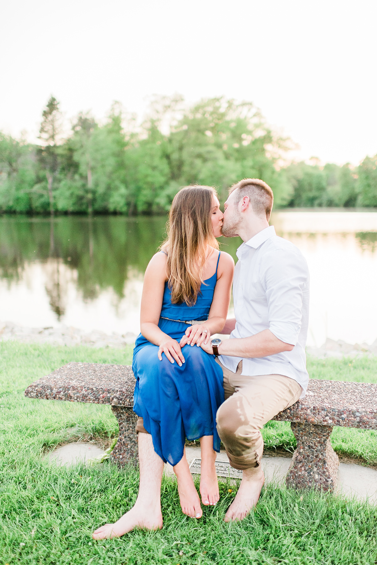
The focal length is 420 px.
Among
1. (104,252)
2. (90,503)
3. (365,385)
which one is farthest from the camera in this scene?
(104,252)

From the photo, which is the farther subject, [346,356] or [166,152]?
[166,152]

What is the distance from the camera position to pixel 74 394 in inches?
105

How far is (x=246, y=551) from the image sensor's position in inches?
79.4

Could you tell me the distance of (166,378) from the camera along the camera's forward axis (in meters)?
2.37

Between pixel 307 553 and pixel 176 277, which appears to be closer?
pixel 307 553

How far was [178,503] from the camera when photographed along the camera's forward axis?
7.82 ft

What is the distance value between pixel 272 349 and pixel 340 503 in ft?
3.00

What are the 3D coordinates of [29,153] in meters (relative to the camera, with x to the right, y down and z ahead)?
(-17.50, -14.21, 46.53)

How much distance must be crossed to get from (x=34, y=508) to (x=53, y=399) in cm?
61

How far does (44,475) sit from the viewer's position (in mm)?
2604

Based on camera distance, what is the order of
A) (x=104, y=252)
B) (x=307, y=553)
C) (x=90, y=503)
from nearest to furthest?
(x=307, y=553) < (x=90, y=503) < (x=104, y=252)

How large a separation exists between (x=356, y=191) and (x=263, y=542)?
2304 inches

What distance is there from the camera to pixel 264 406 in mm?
2283

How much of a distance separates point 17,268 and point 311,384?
1803 centimetres

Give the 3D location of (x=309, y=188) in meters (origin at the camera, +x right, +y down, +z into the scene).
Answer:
(18.78, -14.61, 65.75)

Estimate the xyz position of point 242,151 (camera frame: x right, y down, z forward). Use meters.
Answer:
(5.77, -13.92, 44.94)

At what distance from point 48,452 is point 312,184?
220 ft

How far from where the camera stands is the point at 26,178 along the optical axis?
151 ft

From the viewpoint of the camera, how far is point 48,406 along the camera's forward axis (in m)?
3.78

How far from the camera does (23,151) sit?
4662 centimetres

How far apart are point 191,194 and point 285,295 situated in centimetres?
93
